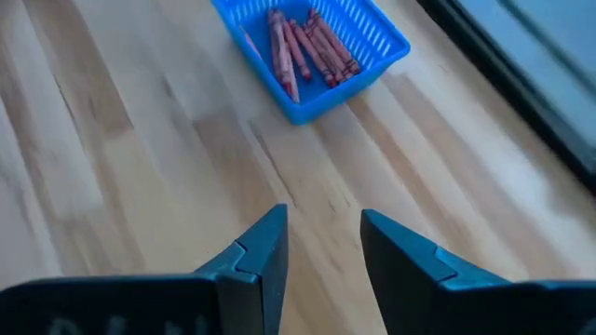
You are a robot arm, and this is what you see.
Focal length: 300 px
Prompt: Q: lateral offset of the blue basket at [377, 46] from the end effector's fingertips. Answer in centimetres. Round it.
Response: 5 to the right

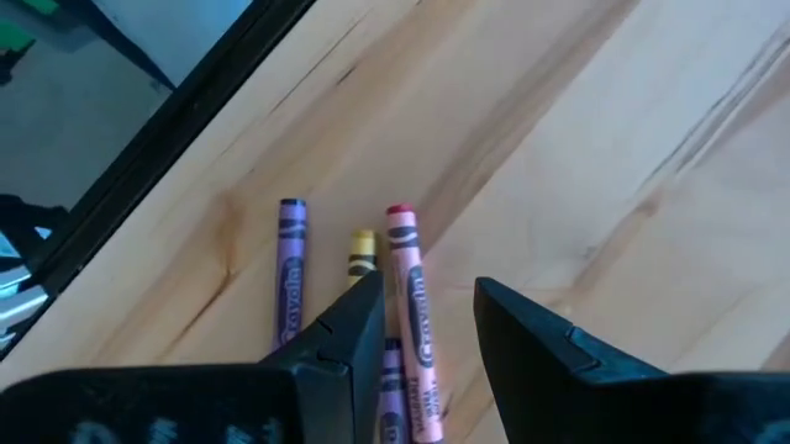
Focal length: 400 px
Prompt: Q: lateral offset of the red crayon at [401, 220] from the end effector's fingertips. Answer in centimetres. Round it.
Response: 1 to the left

